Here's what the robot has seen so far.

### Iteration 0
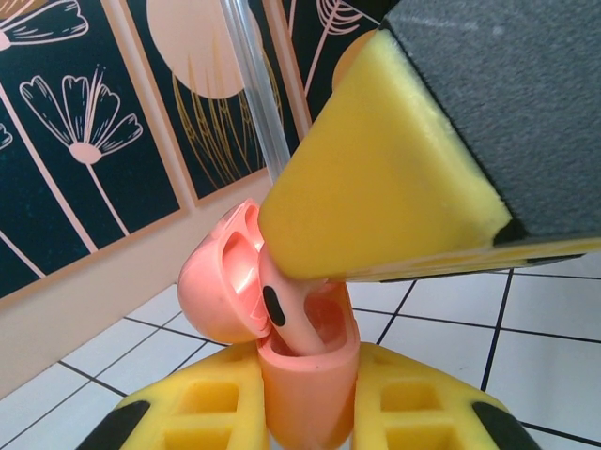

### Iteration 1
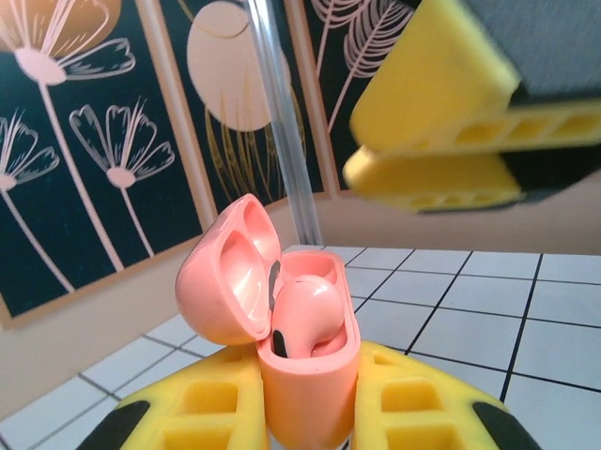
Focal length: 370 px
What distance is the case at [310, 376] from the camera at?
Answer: 6.6 cm.
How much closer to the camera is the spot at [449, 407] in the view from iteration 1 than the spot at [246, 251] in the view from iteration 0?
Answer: 2.7 cm.
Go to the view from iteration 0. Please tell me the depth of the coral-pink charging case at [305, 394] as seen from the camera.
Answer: 6.9 cm.
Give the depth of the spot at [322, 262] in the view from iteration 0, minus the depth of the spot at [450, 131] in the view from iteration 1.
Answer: -2.7 cm.
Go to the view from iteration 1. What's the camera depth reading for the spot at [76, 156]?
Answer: 51.8 cm.
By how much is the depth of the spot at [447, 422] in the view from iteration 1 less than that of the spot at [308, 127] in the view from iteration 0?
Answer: 73.2 cm.
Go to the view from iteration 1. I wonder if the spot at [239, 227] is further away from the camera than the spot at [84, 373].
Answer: No.
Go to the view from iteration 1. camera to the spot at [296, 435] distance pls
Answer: 7.3 cm.
